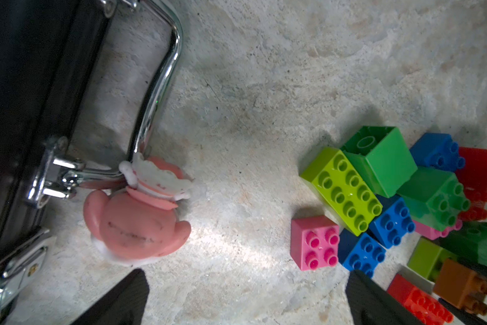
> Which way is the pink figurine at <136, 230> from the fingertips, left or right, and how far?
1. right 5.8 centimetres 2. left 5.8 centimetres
2
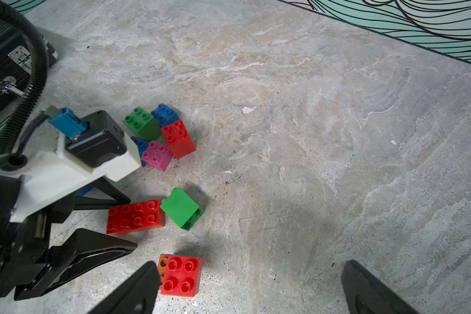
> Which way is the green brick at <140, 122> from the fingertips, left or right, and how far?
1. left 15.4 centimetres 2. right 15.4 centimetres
1
